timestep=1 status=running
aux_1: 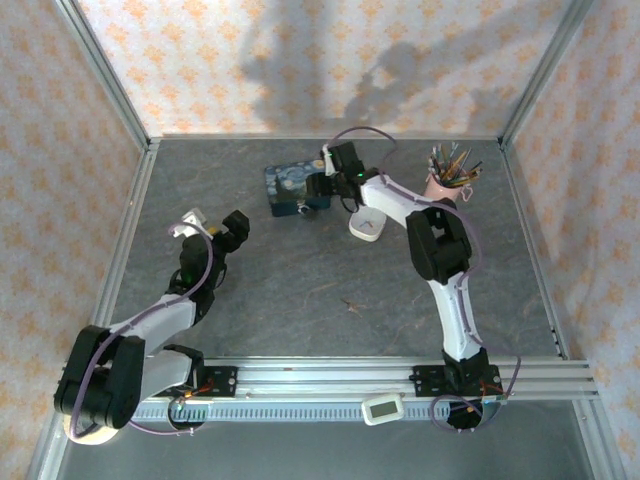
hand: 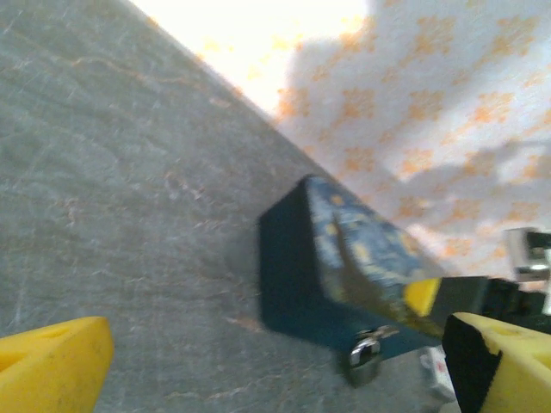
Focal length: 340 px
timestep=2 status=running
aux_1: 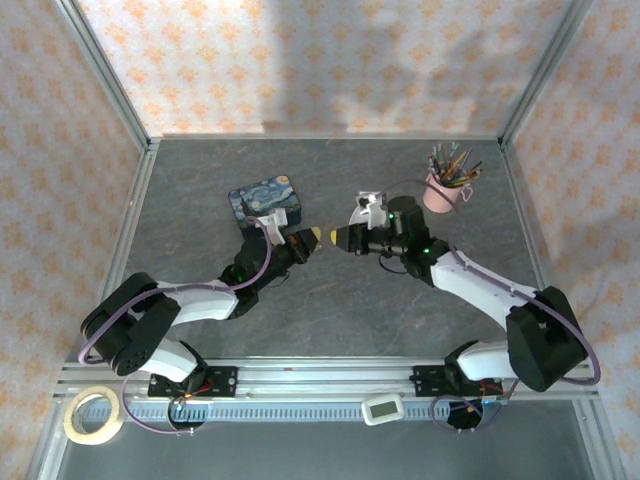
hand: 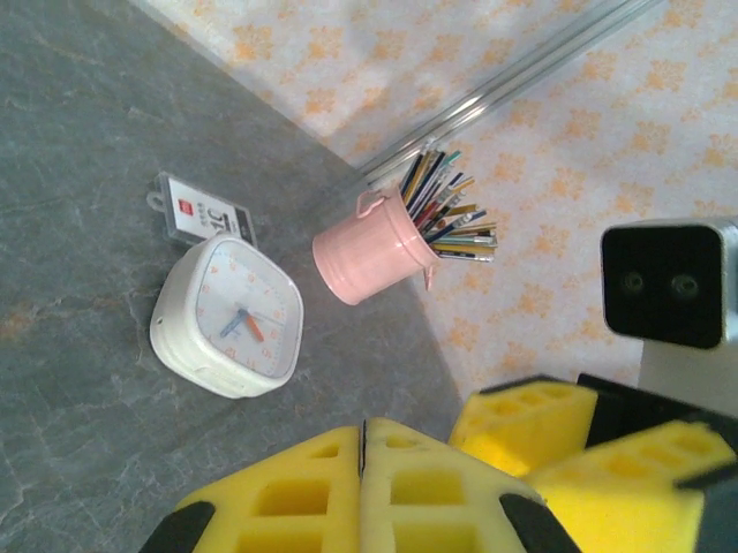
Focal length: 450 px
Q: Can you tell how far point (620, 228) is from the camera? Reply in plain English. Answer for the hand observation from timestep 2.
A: Along the camera's viewing axis, point (620, 228) is 16.4 cm out.
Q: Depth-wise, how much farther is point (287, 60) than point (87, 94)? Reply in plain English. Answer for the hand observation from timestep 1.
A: Along the depth axis, point (287, 60) lies beyond point (87, 94) by 17.4 cm.
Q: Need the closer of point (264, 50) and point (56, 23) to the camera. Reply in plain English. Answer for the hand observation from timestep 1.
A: Looking at point (264, 50) and point (56, 23), the camera sits closer to point (56, 23).
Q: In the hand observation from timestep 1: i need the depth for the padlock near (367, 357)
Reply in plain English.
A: The padlock near (367, 357) appears at a camera distance of 29.1 cm.
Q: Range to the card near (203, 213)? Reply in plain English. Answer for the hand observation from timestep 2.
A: The depth of the card near (203, 213) is 34.5 cm.
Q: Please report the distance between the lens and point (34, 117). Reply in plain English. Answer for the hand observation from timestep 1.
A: Seen from the camera, point (34, 117) lies at a depth of 24.5 cm.
